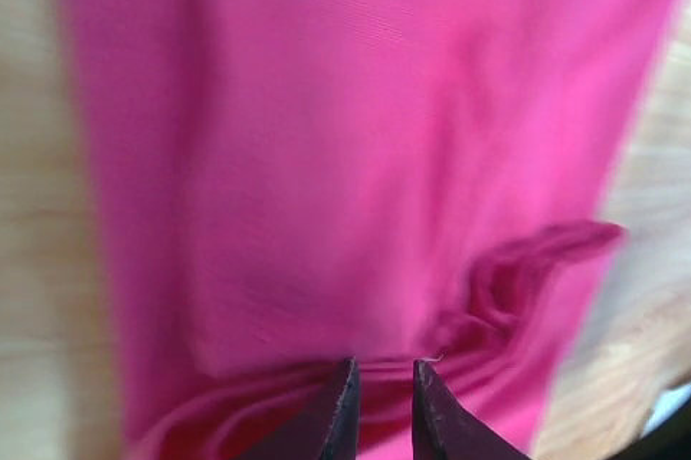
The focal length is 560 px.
**How much more must the gripper move forward for its fingers to be level with the fabric at 351,148?**
Approx. 36 millimeters.

**Tell me the sideways offset of the fabric at 351,148 relative to the end effector.**
8 millimeters left.

